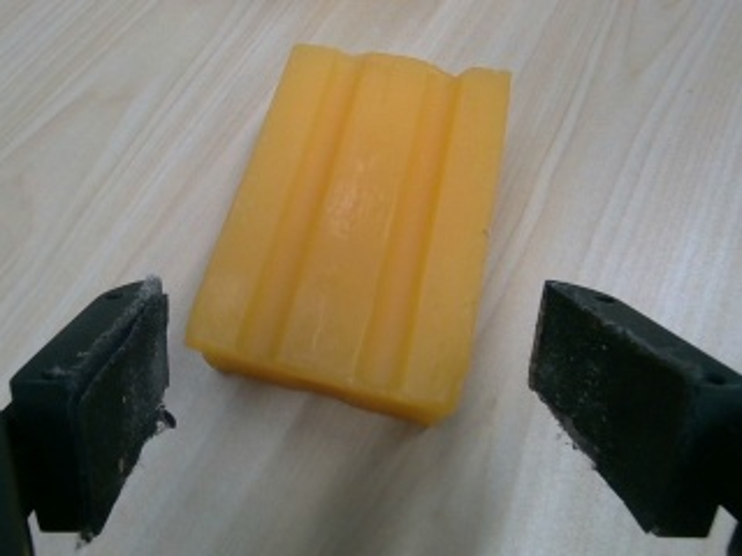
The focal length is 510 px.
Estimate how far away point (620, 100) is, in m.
0.184
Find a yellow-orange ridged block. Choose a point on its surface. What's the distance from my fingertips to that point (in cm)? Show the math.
Where the fingertips would meet: at (349, 311), depth ≈ 11.4 cm
Yellow-orange ridged block: at (353, 225), depth ≈ 13.5 cm
Forward = object depth - fingertip depth = 13.5 - 11.4 = 2.1 cm
Right of the fingertips ≈ 0.3 cm
Down from the fingertips ≈ -2.1 cm
Distance = √(forward² + right² + down²) = √(2.1² + 0.3² + (-2.1)²) = 3.0 cm
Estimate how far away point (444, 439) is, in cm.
14.2
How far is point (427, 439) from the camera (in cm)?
14.3
